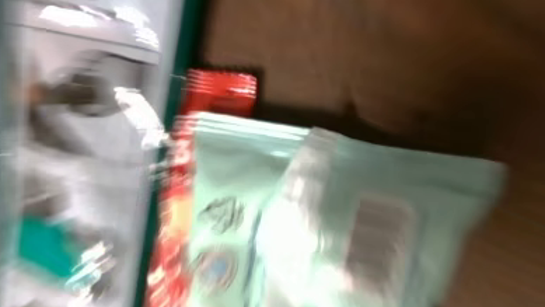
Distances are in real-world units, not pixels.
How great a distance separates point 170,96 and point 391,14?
7.3 centimetres

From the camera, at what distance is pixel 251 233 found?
0.15 meters

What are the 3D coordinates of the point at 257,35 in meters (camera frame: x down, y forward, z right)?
(-0.038, 0.152, -0.006)

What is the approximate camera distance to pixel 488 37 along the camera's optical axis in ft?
0.46

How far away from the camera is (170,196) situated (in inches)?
5.95

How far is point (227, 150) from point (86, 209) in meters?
0.05

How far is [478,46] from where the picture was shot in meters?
0.14

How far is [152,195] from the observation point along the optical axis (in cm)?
15.0

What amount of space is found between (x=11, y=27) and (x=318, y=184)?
0.12m

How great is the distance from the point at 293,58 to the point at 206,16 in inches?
1.29

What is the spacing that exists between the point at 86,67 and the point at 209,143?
47 millimetres

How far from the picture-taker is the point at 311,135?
0.491 feet

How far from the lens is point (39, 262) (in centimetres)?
15.5

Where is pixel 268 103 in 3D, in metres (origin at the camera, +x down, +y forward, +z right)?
(-0.016, 0.153, -0.002)

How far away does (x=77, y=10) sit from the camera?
0.471ft

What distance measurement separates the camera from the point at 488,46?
141 millimetres

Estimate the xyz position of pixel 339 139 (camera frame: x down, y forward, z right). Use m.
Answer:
(-0.004, 0.149, 0.021)

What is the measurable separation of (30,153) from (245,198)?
0.256ft
